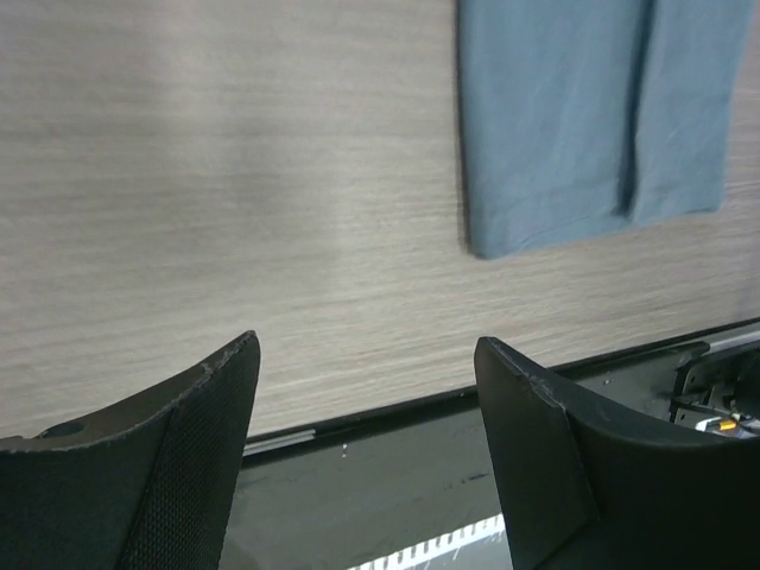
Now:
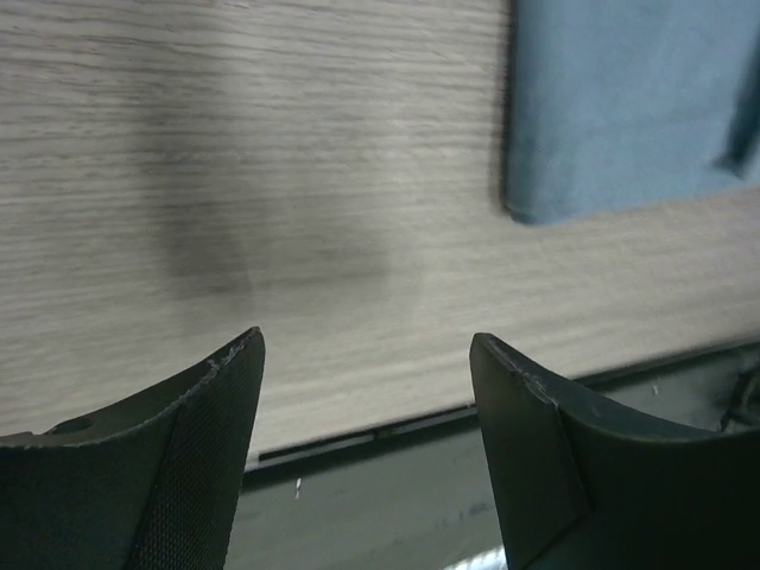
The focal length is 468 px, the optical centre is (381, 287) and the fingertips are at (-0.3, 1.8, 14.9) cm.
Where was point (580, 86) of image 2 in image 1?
[507, 174]
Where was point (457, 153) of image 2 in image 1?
[436, 219]
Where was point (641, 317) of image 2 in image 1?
[582, 323]
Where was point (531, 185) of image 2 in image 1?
[483, 235]
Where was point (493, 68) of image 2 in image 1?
[453, 169]
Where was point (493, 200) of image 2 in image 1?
[461, 245]
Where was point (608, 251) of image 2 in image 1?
[548, 275]
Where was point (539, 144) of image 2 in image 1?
[485, 209]
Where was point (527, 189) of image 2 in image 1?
[481, 237]
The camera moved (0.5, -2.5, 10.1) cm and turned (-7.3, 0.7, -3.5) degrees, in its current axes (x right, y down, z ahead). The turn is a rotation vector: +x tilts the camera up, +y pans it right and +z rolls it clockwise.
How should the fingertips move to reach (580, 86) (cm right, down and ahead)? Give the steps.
In image 1: (507, 174)
Lens distortion: small
Without the rotation = (507, 174) rotated by (7.3, -0.7, 3.5) degrees = (514, 117)
Shift in x = 514 − 580 = -66 px
Pixels from centre = 514 − 381 = 133 px
Depth = (focal length × move right − pixels from centre × move ahead) ÷ shift = (468 × 0.5 − 133 × 10.1) ÷ (-66) = (234 − 1343.3) ÷ (-66) = -1109.3 ÷ (-66) = 16.8 cm
Right of the camera = (x − centre x) × depth ÷ focal length = (580 − 381) × 16.8 ÷ 468 = 7.1 cm
Down from the camera = (y − centre y) × depth ÷ focal length = (86 − 287) × 16.8 ÷ 468 = -7.2 cm
From the fingertips = (right, down, depth) − fingertips = (7.1, -7.2, 16.8) − (-0.3, 1.8, 14.9) = (7.4, -9.0, 1.9) cm
Between the fingers? no
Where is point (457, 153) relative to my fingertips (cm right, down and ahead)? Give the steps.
In image 1: (436, 219)
Lens distortion: small, but the parallax is too slight for a reliable depth
Estimated depth ≈ 16.4 cm
Right of the camera = (x − centre x) × depth ÷ focal length = (457 − 381) × 16.4 ÷ 468 = 2.7 cm
Down from the camera = (y − centre y) × depth ÷ focal length = (153 − 287) × 16.4 ÷ 468 = -4.7 cm
From the fingertips = (right, down, depth) − fingertips = (2.7, -4.7, 16.4) − (-0.3, 1.8, 14.9) = (3.0, -6.5, 1.5) cm
Between the fingers? no
